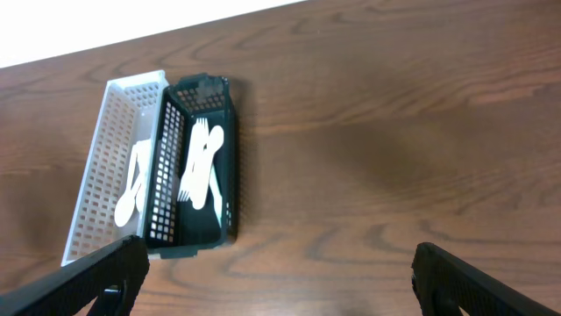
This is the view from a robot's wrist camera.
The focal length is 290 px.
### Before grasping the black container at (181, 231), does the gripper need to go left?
Yep

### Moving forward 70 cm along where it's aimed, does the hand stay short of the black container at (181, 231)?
Nope

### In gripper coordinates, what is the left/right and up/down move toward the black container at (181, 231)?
Left: 16.5 cm and down: 24.4 cm

